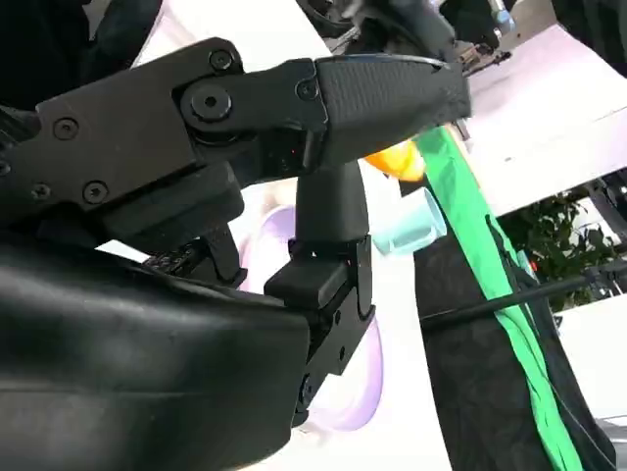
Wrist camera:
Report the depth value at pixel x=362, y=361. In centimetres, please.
Looks like 37.0 centimetres.
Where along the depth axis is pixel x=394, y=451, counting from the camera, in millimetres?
It's about 345 millimetres away.
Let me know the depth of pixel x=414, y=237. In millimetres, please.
It's 520 millimetres away.
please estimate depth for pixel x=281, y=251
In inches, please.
It's roughly 14.0 inches from the lens.
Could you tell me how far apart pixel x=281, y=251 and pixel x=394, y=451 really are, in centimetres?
Roughly 20.9 centimetres in a straight line.
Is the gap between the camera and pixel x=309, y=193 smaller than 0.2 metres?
yes
